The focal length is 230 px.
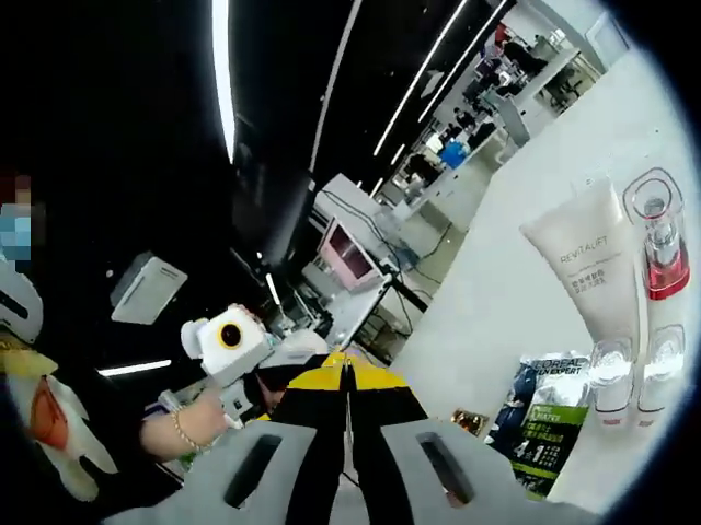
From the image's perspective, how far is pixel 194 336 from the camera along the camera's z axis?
196mm

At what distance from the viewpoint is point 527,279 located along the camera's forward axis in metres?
0.30

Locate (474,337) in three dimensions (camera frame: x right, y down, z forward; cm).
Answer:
(22.0, 12.8, 34.2)

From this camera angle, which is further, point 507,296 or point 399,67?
point 399,67

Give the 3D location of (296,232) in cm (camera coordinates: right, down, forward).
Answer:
(-16.8, -10.2, 75.2)

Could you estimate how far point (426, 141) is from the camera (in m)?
5.03

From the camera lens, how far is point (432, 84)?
13.349ft

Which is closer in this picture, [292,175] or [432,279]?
[292,175]

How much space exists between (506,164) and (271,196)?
3.222 feet

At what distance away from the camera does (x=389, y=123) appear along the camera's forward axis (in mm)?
4528

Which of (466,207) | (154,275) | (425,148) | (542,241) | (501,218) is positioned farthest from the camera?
(425,148)

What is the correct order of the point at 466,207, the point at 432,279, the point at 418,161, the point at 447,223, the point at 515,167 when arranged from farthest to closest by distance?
the point at 418,161, the point at 447,223, the point at 432,279, the point at 466,207, the point at 515,167

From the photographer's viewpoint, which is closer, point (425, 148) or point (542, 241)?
point (542, 241)

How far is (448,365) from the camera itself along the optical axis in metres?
0.35

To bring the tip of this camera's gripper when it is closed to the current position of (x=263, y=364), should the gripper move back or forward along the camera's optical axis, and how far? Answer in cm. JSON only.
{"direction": "forward", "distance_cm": 8.7}

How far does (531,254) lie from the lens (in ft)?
1.08

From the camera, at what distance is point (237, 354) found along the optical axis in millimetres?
199

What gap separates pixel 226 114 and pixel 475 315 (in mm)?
2097

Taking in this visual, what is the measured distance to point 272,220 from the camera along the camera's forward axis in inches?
30.58

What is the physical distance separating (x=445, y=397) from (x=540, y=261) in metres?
0.28

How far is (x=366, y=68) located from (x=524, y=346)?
3.95 meters

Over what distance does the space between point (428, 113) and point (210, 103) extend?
16.970 feet

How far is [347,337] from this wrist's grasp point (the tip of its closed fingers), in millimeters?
486

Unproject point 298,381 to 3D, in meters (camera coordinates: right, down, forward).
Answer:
(-0.020, 0.050, 0.087)

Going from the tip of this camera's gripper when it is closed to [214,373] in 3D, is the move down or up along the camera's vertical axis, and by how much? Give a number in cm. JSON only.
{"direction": "down", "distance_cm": 5.0}

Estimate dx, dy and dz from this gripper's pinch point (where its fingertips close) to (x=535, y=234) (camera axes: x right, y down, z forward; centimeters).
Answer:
(8.6, -7.0, -3.7)

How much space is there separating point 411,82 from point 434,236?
3.42 metres
